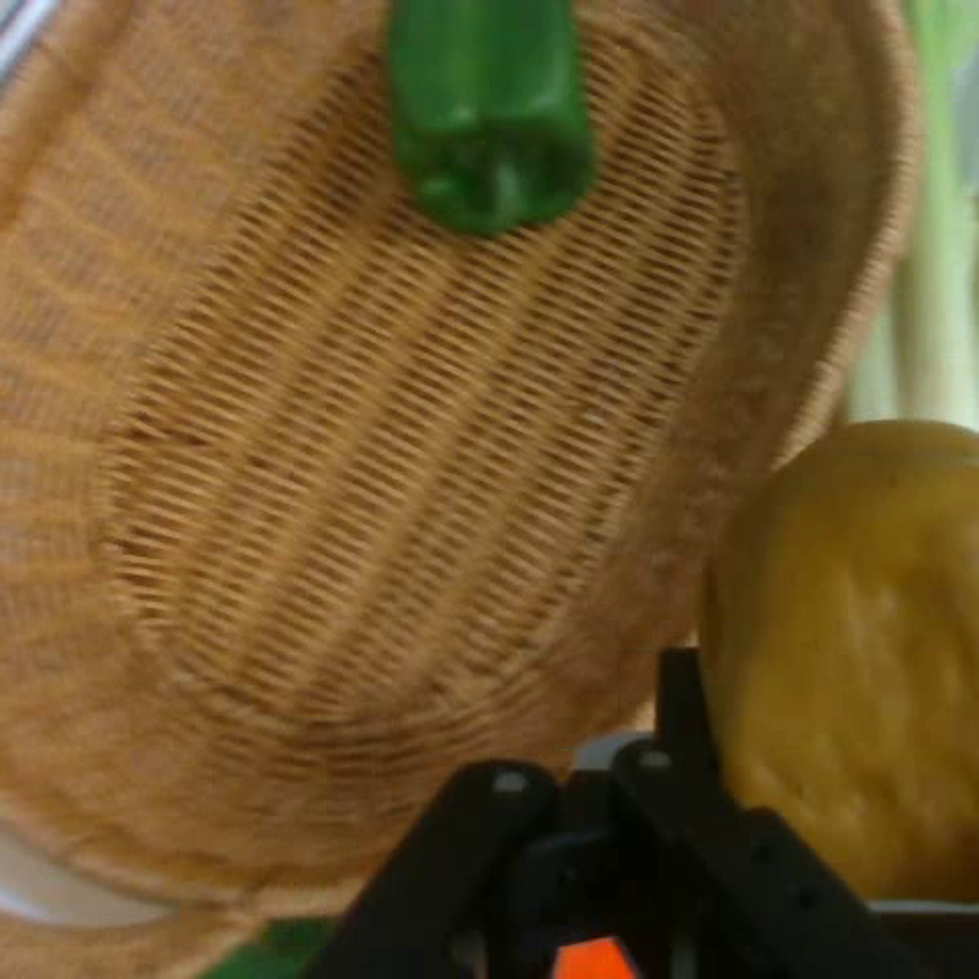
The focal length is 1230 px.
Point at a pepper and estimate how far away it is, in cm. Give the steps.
Pixel: (488, 100)
Edges: (393, 120), (586, 111)
Size in the image = √((586 - 393)² + (120 - 111)²) = 193 px
Real size ≈ 5.8 cm
Distance from the camera = focal length · real size / size in the image = 1230 · 5.8 / 193 = 37.0 cm
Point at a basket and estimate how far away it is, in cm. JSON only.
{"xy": [406, 510], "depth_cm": 40.8}
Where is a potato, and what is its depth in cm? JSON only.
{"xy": [898, 653], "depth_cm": 13.8}
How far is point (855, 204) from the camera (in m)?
0.380
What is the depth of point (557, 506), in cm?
40.8
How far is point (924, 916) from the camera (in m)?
0.112
